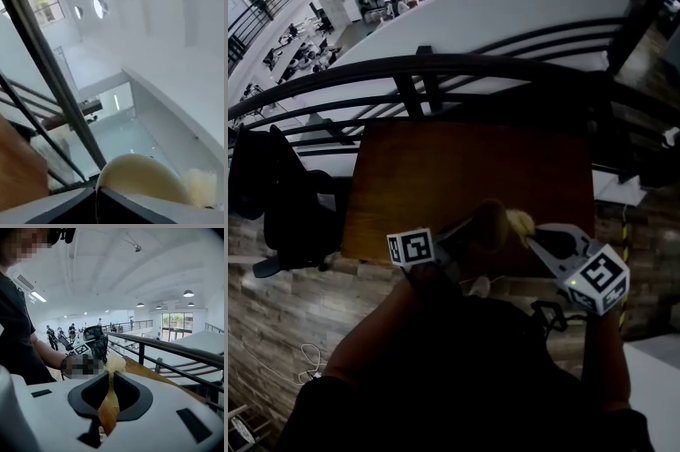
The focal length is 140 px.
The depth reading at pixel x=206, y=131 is 1.5 metres.
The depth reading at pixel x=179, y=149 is 3.1 metres.
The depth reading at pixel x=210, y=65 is 2.3 metres.
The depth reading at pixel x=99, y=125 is 4.3 metres.
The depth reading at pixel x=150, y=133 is 4.1 metres.
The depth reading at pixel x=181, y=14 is 2.7 metres.
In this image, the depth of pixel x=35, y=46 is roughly 0.4 metres.
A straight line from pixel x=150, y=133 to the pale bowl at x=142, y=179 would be 4.1 metres long.
